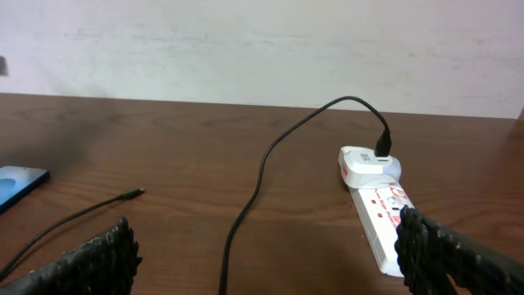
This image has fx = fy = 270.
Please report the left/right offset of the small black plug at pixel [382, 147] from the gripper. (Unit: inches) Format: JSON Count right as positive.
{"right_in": 6.1}

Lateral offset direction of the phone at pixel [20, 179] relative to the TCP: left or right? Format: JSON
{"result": "left"}

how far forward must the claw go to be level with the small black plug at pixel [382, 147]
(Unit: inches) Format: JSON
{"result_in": 9.2}

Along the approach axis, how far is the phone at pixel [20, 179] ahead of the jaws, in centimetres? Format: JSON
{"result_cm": 23.3}

